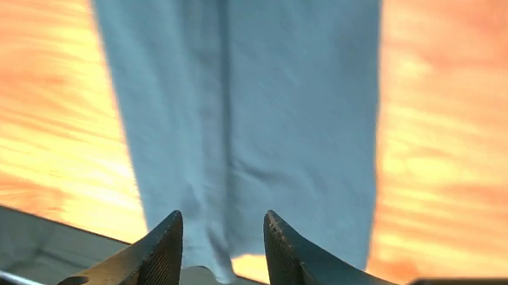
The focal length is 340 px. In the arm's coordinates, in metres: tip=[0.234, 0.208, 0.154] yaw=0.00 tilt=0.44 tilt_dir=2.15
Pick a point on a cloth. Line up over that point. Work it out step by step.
Cloth: pixel (242, 64)
Going straight down, the gripper lands at: (268, 117)
Offset right in the image ≈ -0.021 m
Offset up in the image ≈ 0.040 m
Image right, in the arm's axes = (cos(yaw), sin(yaw)) = (cos(0.00), sin(0.00)) = (1.000, 0.000)
Image up, in the arm's axes = (-sin(yaw), cos(yaw)) = (0.000, 1.000)
Move = offset right × image right + offset up × image up = -0.021 × (1.000, 0.000) + 0.040 × (0.000, 1.000) = (-0.021, 0.040) m
Target = tip + move = (0.234, 0.208) + (-0.021, 0.040) = (0.213, 0.248) m
Distance to move = √((-0.021)² + 0.040²) = 0.045 m
Lined up to begin with (within 0.02 m)? 0.045 ≥ 0.02, so no
